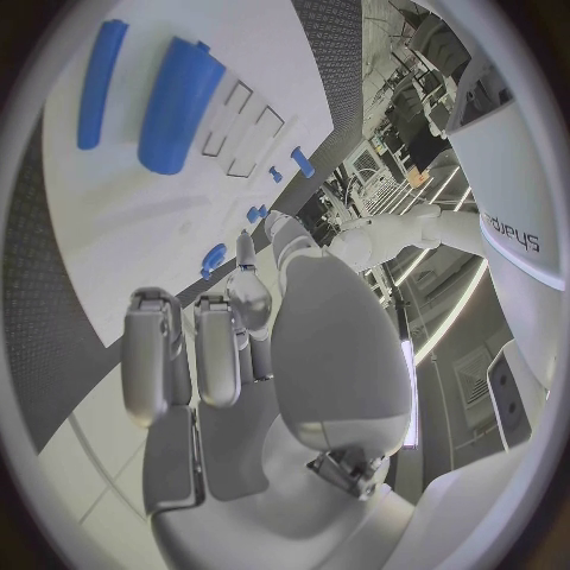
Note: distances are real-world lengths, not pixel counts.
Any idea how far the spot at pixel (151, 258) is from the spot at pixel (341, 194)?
about 32.1 inches
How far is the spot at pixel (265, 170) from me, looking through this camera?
about 8.5 inches
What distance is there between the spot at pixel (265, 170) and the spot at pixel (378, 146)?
about 141.0 inches
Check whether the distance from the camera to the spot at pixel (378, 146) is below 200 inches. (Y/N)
Y
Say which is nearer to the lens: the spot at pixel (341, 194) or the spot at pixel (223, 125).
the spot at pixel (223, 125)
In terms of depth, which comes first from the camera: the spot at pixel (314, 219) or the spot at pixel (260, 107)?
the spot at pixel (260, 107)
